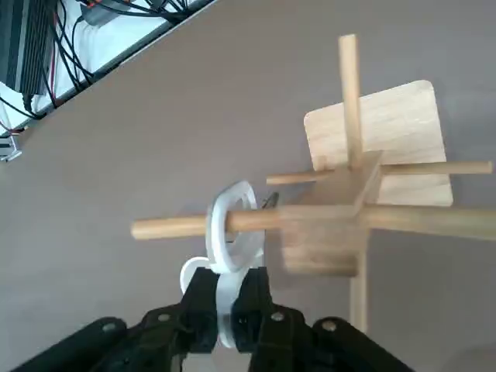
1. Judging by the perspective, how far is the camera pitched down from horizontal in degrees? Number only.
62
